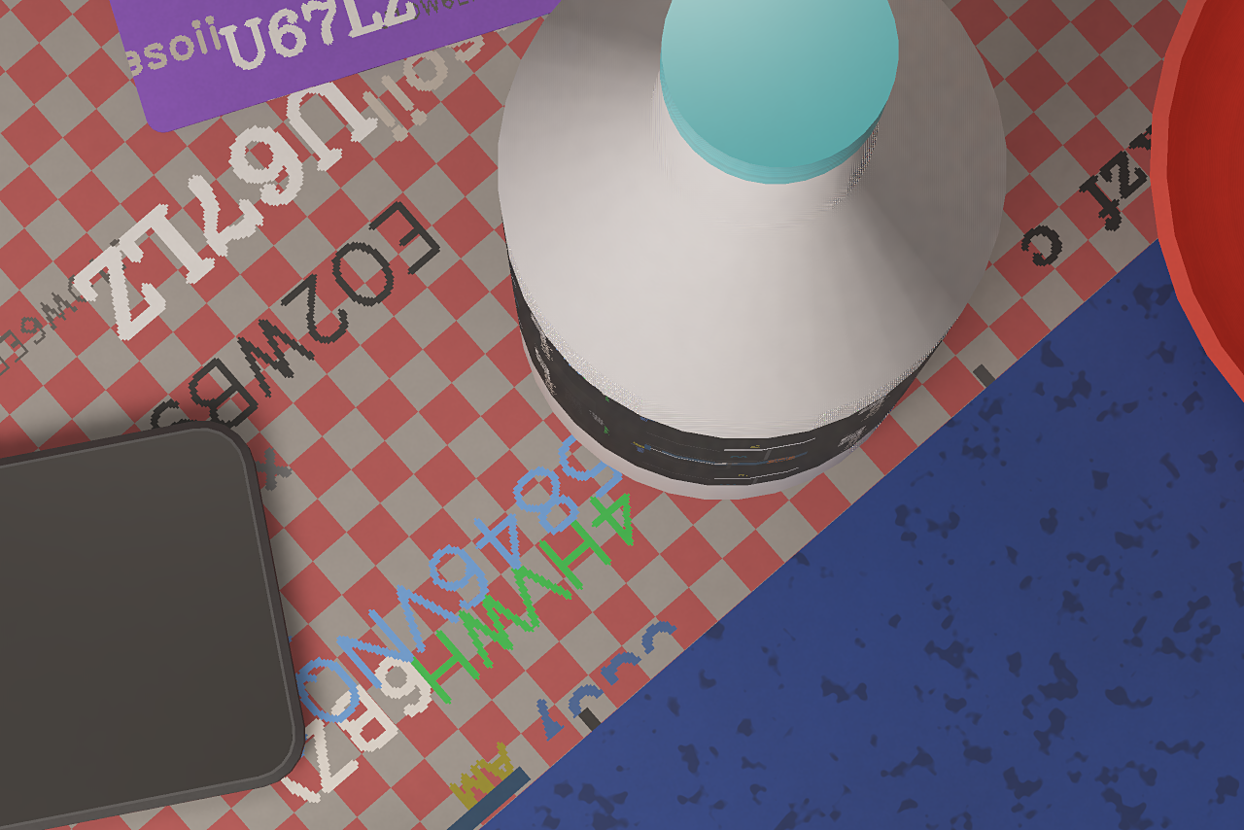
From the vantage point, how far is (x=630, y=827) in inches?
36.71

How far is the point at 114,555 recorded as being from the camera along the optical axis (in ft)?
3.043

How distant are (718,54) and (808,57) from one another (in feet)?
0.037

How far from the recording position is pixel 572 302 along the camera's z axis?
74.4cm

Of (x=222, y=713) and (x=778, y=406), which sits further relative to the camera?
(x=222, y=713)

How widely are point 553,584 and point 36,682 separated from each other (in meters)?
0.096

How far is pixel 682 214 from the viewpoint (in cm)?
70.6

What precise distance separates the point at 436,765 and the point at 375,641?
0.025 metres

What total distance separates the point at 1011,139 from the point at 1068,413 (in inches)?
2.05

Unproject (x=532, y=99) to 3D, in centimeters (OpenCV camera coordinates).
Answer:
(-1.3, -4.6, 74.6)

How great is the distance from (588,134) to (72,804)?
9.78 inches

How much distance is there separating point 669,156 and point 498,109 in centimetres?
25.9

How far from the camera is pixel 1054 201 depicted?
3.090ft

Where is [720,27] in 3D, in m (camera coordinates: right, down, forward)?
(0.012, -0.049, 0.640)

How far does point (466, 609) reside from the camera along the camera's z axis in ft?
3.069

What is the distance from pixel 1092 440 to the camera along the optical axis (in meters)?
0.939

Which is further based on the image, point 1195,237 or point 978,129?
point 1195,237

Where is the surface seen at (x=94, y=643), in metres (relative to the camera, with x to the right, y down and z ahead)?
(-0.096, 0.042, 0.926)

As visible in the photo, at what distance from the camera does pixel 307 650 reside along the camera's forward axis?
0.935 meters

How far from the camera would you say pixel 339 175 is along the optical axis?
942 mm
